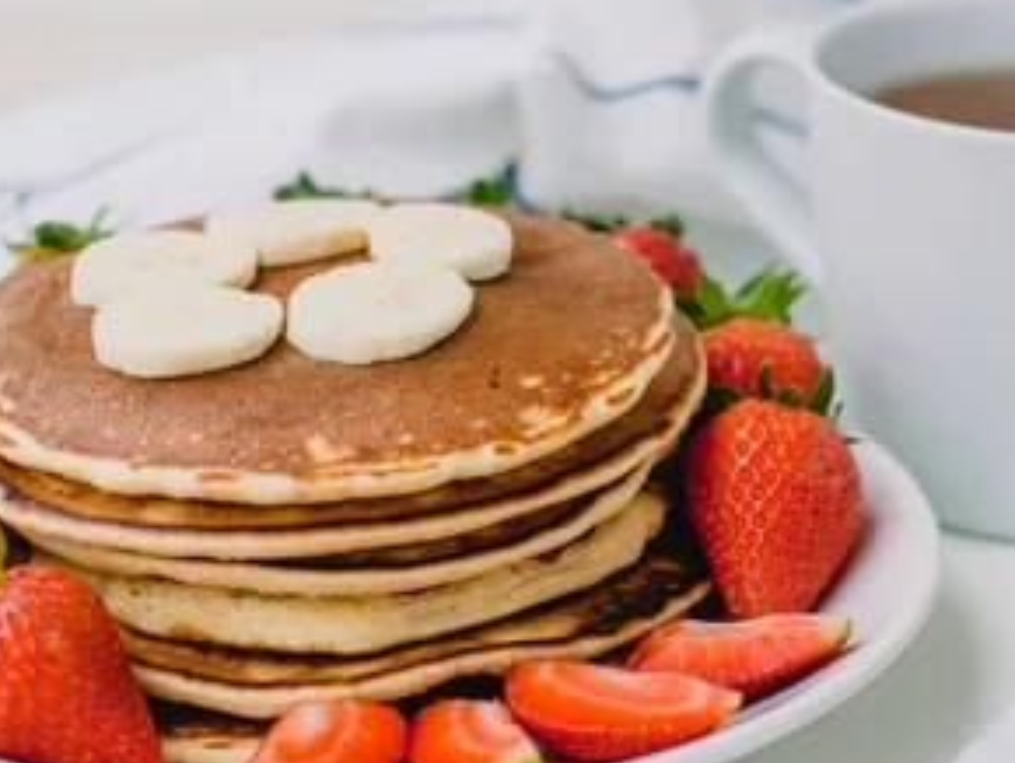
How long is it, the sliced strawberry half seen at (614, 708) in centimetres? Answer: roughly 3.6 cm
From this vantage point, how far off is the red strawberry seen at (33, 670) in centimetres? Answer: roughly 58.4 cm
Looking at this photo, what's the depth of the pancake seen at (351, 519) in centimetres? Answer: roughly 59.9 cm
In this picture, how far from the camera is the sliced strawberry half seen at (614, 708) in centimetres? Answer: roughly 59.4 cm
